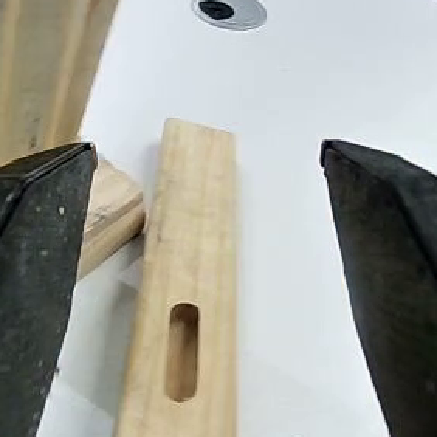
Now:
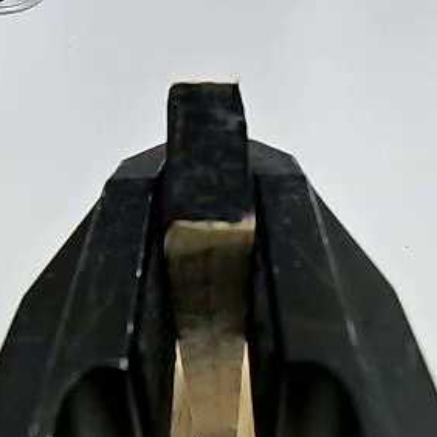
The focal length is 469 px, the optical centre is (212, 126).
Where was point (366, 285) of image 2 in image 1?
on the gripper
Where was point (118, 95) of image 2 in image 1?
[327, 124]
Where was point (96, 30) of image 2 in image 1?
[309, 62]
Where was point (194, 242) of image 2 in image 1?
moved
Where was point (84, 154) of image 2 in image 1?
[296, 168]
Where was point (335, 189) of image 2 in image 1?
out of view
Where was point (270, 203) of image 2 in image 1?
on the gripper
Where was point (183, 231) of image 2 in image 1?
moved
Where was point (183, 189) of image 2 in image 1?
on the gripper
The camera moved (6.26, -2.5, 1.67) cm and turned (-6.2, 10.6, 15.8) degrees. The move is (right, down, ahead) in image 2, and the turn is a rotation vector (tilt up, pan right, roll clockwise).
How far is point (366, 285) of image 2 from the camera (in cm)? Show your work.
In image 1: it moves with the camera, so can't triangulate
Depth ~ 6.0 cm
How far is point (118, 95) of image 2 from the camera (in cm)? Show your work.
In image 1: (327, 124)
Lens distortion: small
With the camera's turn undone = (327, 124) rotated by (6.2, -10.6, -15.8) degrees = (228, 55)
Shift in x = 228 - 118 = 110 px
Pixels from centre = 228 - 212 = 16 px
Depth = (focal length * move right - pixels from centre * move ahead) / shift = (469 * 6.26 - 16 * 1.67) / 110 = (2935.94 - 26.72) / 110 = 2909.22 / 110 = 26.4 cm
